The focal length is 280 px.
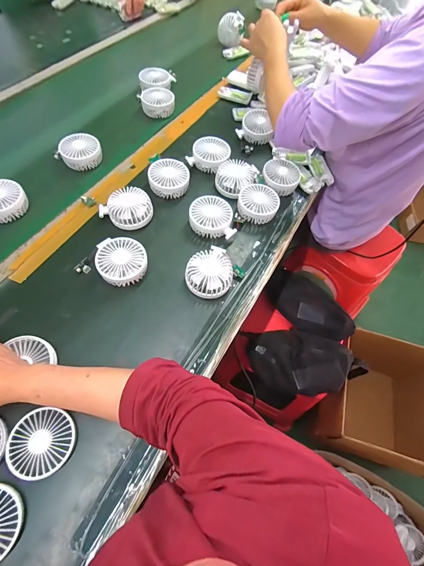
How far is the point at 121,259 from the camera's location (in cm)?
51.0

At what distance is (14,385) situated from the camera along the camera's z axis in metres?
0.37

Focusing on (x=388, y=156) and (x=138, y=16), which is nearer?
(x=388, y=156)

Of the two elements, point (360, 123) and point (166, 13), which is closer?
point (360, 123)

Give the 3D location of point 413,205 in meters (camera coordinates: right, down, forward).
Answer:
(1.089, -0.418, 1.522)

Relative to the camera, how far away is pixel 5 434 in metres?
0.40

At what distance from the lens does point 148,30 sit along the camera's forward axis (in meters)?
1.05

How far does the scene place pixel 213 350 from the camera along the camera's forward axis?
492mm

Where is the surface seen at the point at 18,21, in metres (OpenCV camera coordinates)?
(-0.723, -0.975, 1.050)

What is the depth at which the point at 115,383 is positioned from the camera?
0.39 m

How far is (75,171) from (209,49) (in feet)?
2.32

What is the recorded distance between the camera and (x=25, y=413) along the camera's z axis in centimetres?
41.0

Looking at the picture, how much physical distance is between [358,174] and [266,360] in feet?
1.63

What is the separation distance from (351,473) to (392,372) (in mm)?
476

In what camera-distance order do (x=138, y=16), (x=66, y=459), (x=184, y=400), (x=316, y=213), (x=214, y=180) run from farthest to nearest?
(x=138, y=16)
(x=316, y=213)
(x=214, y=180)
(x=66, y=459)
(x=184, y=400)

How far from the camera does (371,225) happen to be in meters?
0.76

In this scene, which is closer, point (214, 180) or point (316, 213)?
point (214, 180)

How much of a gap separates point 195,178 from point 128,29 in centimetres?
79.1

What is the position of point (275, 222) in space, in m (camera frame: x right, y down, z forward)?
(0.144, -0.137, 0.638)

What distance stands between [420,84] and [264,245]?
35.8cm

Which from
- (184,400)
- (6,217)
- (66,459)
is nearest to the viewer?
(184,400)

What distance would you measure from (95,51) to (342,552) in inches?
48.78

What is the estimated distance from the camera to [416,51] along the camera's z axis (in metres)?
0.43
